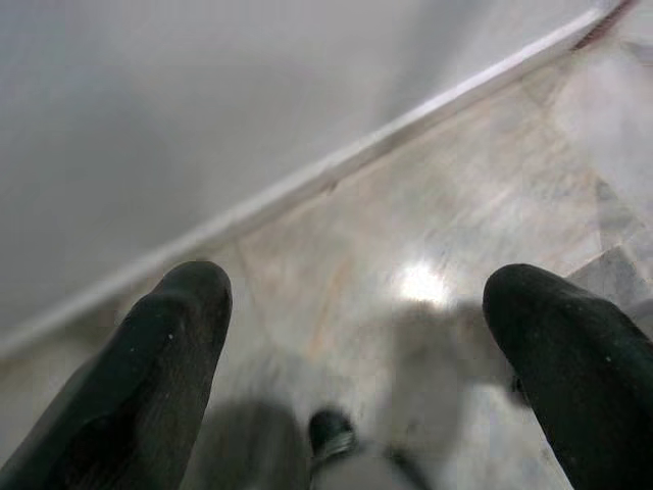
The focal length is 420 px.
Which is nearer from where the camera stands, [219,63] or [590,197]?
[219,63]

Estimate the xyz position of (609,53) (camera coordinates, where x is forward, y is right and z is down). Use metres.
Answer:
(0.750, 0.504, -0.353)

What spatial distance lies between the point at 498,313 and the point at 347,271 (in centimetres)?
56.2

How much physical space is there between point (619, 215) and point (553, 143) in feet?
0.536

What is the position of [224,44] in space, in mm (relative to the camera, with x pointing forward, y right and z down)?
(256, -67, -126)

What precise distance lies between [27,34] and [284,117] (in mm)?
236

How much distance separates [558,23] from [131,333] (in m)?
0.737

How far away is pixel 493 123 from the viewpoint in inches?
27.96

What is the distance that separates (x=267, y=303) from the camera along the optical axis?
643mm

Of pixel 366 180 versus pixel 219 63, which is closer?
pixel 219 63

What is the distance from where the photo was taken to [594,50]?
74.8cm

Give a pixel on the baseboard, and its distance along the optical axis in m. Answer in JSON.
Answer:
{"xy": [337, 169], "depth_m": 0.616}

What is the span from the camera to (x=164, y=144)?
322mm

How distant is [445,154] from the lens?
695 millimetres

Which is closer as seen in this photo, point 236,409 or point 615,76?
point 236,409

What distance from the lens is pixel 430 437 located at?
2.039 feet

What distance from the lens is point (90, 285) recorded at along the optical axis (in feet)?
1.689

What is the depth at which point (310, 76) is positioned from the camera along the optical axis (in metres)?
0.353
